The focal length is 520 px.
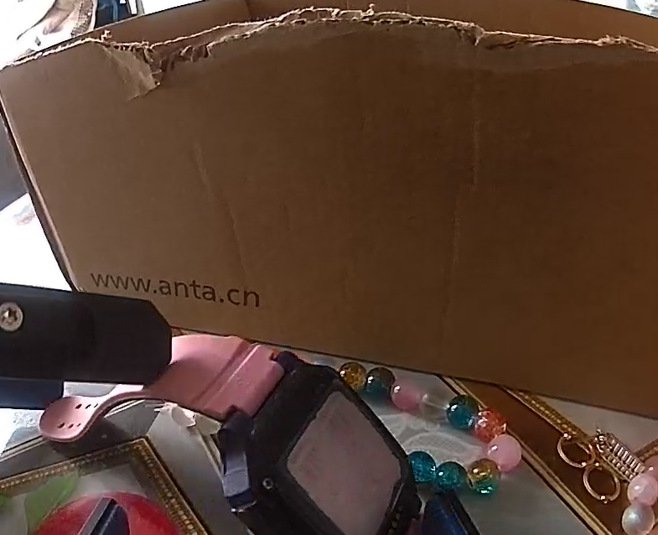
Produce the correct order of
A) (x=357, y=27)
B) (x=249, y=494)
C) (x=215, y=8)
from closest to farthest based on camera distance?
(x=249, y=494) → (x=357, y=27) → (x=215, y=8)

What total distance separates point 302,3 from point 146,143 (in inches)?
8.85

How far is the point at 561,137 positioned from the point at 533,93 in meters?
0.013

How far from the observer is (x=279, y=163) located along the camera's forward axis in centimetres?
14.3

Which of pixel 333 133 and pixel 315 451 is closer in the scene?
pixel 315 451

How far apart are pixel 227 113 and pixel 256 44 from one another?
22 mm

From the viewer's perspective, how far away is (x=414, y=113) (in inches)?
4.93

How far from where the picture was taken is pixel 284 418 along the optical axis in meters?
0.098

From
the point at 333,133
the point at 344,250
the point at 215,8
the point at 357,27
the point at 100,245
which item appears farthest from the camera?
the point at 215,8

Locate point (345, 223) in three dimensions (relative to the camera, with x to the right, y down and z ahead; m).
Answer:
(0.005, -0.013, 0.149)

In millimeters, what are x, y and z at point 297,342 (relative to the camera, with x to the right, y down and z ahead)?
(-11, 27, 182)

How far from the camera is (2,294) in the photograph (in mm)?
84

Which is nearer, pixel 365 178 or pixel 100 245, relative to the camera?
pixel 365 178

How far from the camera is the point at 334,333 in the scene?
0.174 metres

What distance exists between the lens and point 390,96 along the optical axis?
124mm

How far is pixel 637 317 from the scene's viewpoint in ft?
0.444

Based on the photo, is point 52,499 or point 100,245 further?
point 100,245

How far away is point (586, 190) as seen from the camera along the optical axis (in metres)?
0.123

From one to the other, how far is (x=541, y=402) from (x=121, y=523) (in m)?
0.133

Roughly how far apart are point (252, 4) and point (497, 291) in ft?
0.915

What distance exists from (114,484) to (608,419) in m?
0.163

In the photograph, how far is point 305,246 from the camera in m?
0.157

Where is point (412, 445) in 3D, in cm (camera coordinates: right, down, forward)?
(2.5, 5.1, 14.4)
